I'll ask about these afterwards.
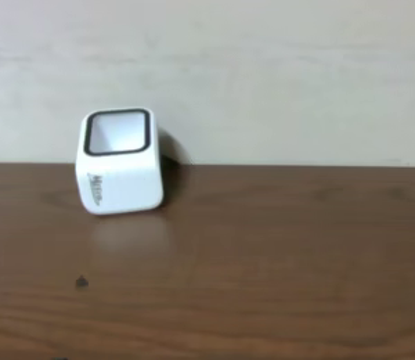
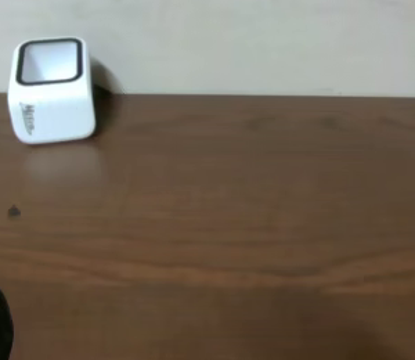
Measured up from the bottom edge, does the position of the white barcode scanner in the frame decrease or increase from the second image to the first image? decrease
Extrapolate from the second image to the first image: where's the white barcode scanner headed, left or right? right
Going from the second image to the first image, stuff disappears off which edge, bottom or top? bottom
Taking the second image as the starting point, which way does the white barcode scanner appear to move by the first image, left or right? right
